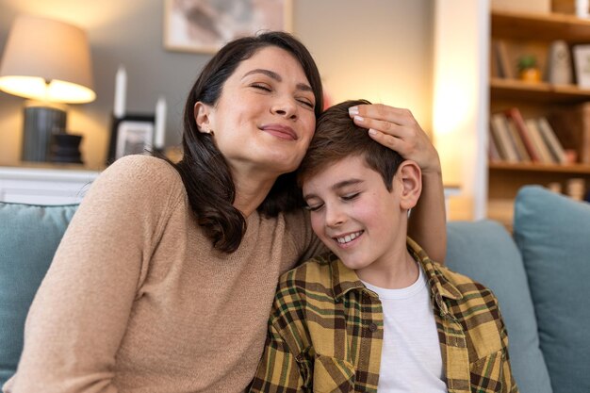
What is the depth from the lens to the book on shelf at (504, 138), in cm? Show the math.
Opposite edges: (494, 114), (510, 162)
Physical size parallel to the image plane ≈ 28.9 cm
Apparent size = sqrt((510 - 494)^2 + (162 - 114)^2) = 51 px
Focal length ≈ 510 px
Distance from the camera = focal length * physical size / apparent size = 510 * 28.9 / 51 = 289.0 cm
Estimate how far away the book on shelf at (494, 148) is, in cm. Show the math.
Opposite edges: (489, 129), (498, 160)
Physical size parallel to the image plane ≈ 18.3 cm
Apparent size = sqrt((498 - 489)^2 + (160 - 129)^2) = 32 px
Distance from the camera = focal length * physical size / apparent size = 510 * 18.3 / 32 = 291.7 cm
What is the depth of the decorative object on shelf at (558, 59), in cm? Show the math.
Opposite edges: (560, 40), (560, 85)
Physical size parallel to the image plane ≈ 26.5 cm
Apparent size = 85 - 40 = 45 px
Distance from the camera = focal length * physical size / apparent size = 510 * 26.5 / 45 = 300.3 cm
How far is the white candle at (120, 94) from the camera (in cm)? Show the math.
Opposite edges: (121, 65), (119, 118)
Physical size parallel to the image plane ≈ 24.9 cm
Apparent size = sqrt((121 - 119)^2 + (118 - 65)^2) = 53 px
Distance from the camera = focal length * physical size / apparent size = 510 * 24.9 / 53 = 239.6 cm
